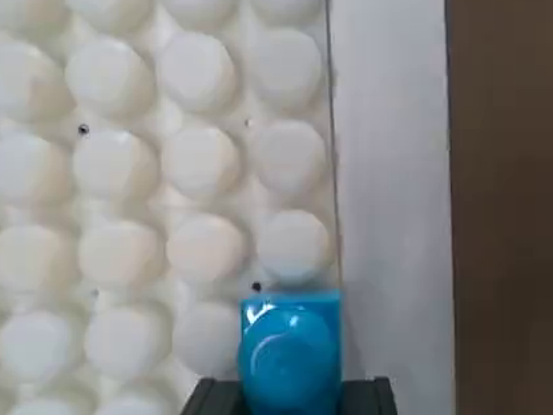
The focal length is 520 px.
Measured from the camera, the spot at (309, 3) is 7 inches away.
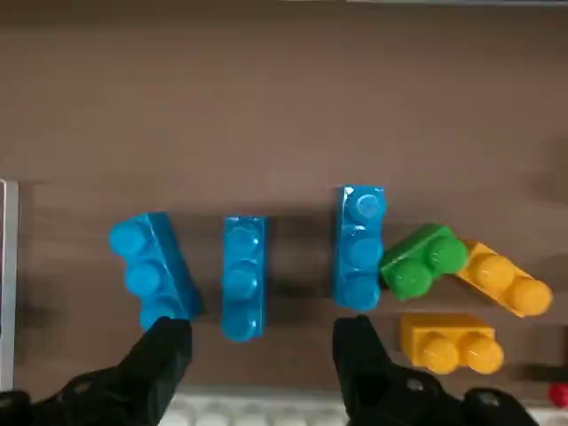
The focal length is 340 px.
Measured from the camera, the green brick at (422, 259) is 10 inches away.
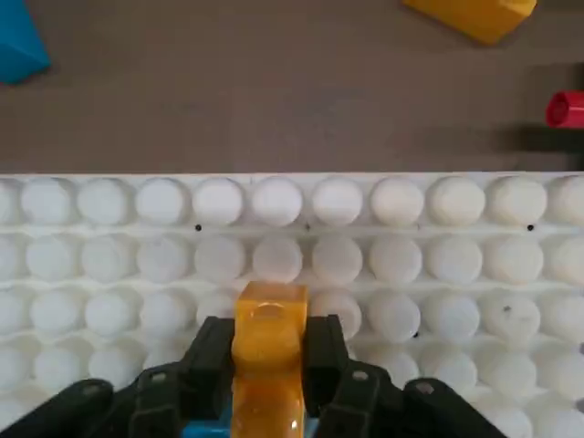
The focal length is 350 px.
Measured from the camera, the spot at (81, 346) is 8 inches away.
